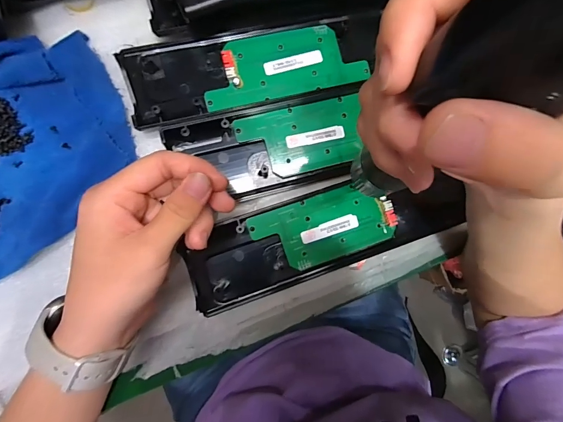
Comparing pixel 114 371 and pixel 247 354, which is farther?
pixel 247 354

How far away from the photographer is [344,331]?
42.8 centimetres

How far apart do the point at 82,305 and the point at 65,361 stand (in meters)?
0.034

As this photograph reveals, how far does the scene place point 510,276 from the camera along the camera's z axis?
226mm

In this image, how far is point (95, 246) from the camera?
19.4cm

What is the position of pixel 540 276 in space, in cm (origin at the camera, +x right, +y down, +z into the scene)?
(18.7, 4.7, 22.1)

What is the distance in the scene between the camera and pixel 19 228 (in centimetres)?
26.4

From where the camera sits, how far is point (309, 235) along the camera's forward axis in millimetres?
270

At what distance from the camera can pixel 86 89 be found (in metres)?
0.271

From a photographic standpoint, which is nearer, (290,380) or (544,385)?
(544,385)

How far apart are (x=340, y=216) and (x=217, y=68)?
15.9 centimetres

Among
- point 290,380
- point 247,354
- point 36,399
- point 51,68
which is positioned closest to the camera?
point 36,399

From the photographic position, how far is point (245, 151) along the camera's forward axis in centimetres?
27.9

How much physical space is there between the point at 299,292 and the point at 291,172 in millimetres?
103

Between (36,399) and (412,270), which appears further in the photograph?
(412,270)

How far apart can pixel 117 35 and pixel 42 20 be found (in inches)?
2.07

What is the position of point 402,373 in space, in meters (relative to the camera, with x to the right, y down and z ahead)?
(0.150, 0.200, 0.393)

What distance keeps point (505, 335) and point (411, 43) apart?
0.271 m

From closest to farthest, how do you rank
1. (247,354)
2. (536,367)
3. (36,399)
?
(36,399) → (536,367) → (247,354)

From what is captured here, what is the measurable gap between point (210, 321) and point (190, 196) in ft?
0.398

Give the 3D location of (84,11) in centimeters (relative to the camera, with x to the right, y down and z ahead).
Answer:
(-15.4, -15.8, 27.8)

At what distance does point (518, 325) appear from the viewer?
0.852ft

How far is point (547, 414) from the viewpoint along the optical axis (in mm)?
199
